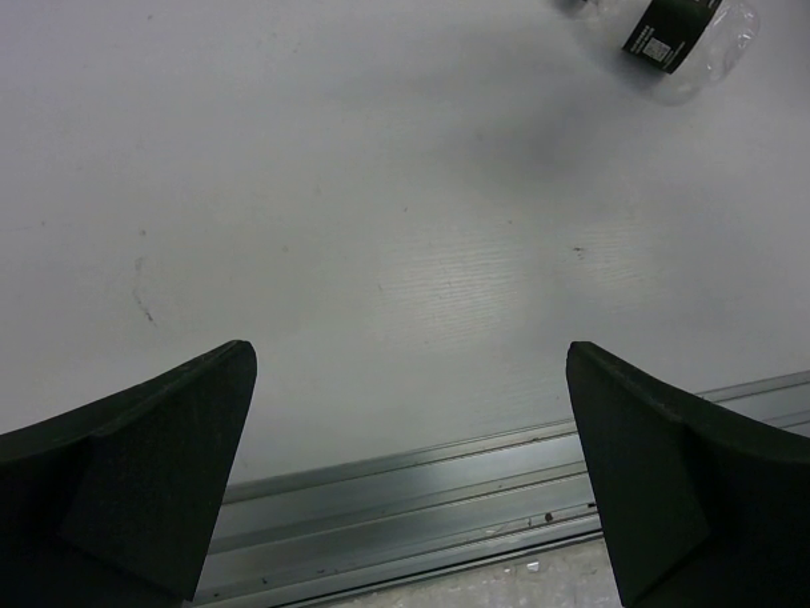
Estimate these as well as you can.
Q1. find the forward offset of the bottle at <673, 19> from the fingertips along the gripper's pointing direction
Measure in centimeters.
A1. 28

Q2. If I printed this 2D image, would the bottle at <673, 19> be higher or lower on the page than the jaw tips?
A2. Higher.

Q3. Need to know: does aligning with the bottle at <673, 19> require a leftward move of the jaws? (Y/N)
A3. N.

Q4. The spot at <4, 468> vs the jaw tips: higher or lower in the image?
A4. Lower.

